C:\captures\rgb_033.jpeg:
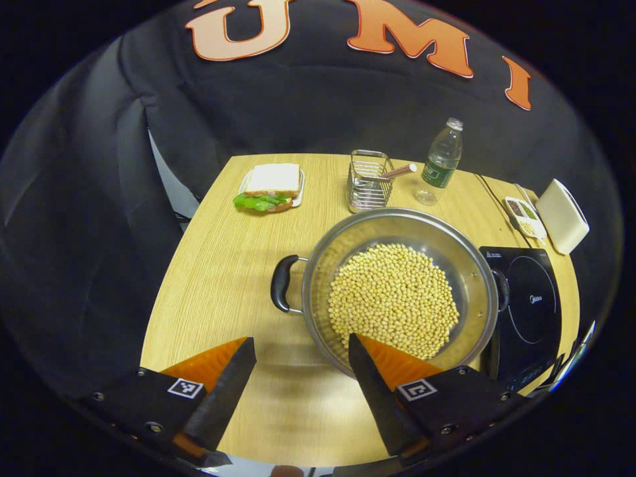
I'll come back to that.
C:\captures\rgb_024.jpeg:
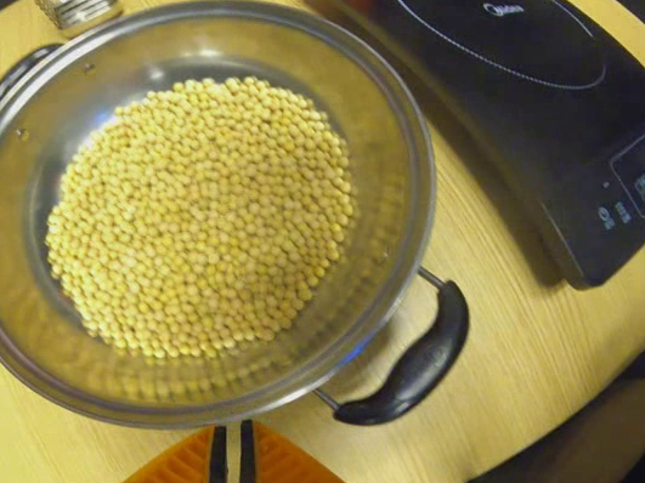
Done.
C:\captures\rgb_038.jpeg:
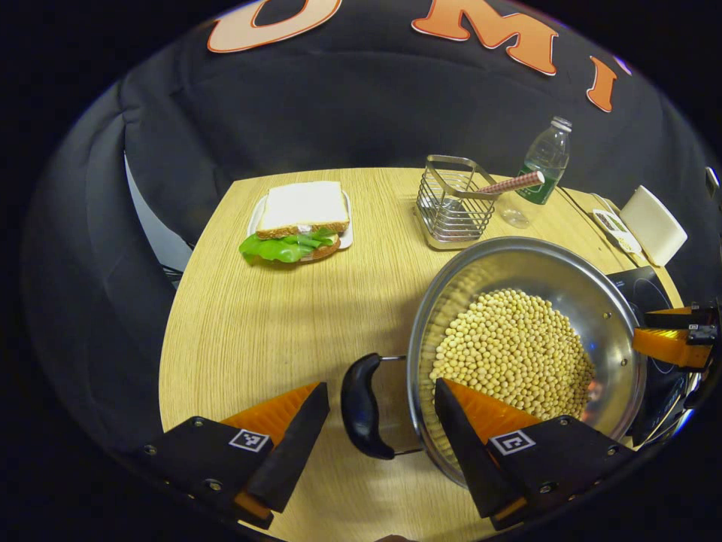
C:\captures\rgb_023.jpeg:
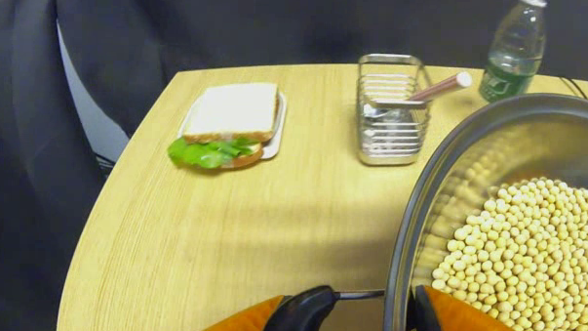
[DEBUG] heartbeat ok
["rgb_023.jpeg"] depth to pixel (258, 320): 110 millimeters
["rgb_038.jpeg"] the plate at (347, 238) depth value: 280 millimeters
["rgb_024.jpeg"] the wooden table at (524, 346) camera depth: 212 millimeters
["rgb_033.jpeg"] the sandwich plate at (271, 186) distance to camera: 380 millimeters
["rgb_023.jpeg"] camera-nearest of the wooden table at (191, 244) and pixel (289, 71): the wooden table at (191, 244)
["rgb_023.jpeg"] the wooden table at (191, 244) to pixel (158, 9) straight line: 460 millimeters
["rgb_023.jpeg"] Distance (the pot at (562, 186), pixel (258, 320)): 235 millimeters
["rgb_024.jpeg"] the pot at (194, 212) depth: 213 millimeters
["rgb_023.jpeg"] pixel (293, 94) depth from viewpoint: 393 millimeters
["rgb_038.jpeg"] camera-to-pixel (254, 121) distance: 359 millimeters
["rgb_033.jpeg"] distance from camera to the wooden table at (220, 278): 306 millimeters
